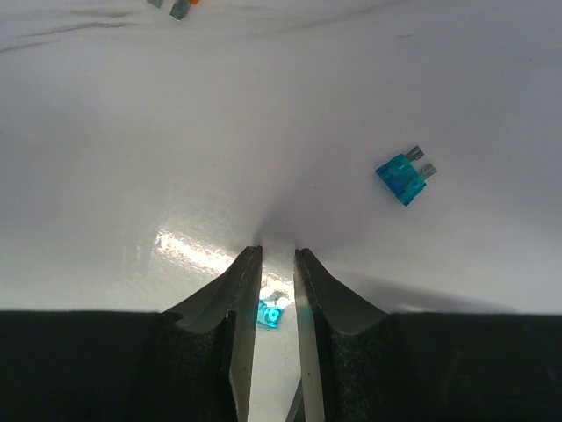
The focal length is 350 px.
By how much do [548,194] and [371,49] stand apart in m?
0.096

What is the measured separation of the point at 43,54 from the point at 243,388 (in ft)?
0.431

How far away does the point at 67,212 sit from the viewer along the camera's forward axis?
0.146 meters

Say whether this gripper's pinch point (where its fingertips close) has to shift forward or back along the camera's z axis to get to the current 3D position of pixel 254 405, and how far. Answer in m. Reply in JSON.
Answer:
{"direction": "forward", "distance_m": 0.039}

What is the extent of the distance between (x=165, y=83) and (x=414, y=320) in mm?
123

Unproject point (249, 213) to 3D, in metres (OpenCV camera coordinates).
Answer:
(-0.014, 0.000, 0.145)

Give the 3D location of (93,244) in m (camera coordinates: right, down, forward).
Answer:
(-0.084, 0.014, 0.151)

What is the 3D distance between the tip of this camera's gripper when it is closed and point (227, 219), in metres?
0.024

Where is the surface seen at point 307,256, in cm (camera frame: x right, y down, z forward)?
(0.9, 1.6, 13.0)

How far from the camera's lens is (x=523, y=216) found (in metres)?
0.145

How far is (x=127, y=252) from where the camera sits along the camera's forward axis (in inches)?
6.01

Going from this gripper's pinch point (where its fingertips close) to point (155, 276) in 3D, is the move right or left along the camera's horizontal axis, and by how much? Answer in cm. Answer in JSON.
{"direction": "left", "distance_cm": 5.3}

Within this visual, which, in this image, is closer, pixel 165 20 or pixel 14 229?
pixel 165 20

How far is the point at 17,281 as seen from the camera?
15.9 cm

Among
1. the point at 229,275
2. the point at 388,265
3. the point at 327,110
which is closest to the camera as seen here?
the point at 229,275

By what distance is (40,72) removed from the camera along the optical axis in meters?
0.124

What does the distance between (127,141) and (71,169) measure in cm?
2.7

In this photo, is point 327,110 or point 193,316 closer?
point 193,316

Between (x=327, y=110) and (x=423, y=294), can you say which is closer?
(x=327, y=110)

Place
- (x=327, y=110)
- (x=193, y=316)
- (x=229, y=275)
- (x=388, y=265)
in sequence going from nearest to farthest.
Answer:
(x=193, y=316), (x=229, y=275), (x=327, y=110), (x=388, y=265)

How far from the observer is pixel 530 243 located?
0.150 meters

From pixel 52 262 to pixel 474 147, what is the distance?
0.615ft

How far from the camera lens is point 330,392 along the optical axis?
62 millimetres

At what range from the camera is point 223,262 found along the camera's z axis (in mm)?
154

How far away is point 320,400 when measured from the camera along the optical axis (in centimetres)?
6.9

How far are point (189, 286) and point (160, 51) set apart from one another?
0.098 meters

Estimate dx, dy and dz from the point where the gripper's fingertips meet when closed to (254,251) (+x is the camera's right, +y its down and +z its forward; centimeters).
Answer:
(-0.6, -0.3, -1.0)
